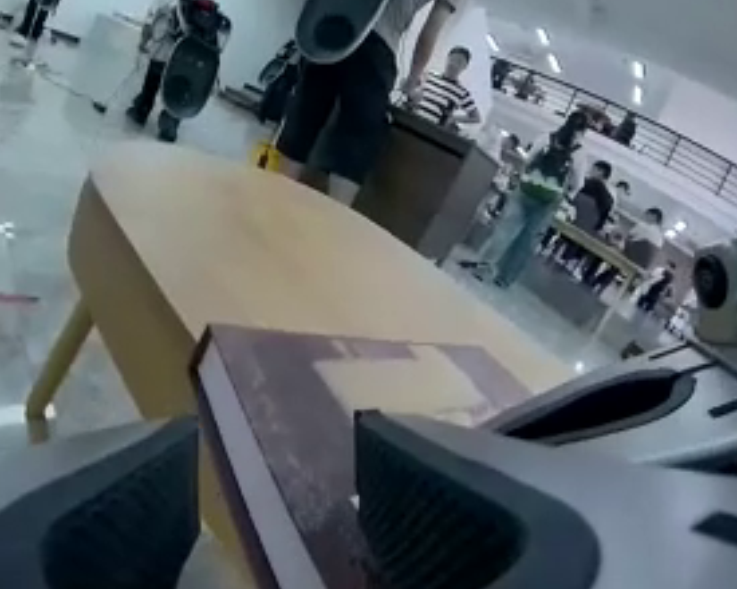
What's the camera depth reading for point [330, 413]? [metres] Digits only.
0.175
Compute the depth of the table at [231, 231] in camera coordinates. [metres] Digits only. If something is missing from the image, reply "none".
0.352
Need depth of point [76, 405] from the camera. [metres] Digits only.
0.558
